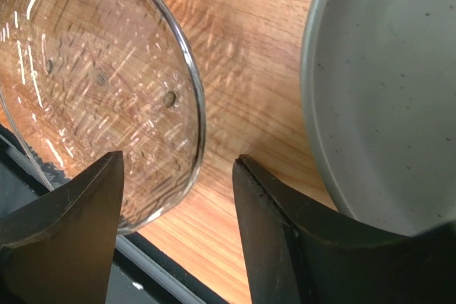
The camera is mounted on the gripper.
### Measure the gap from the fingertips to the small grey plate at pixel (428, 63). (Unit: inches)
About 3.5 inches.

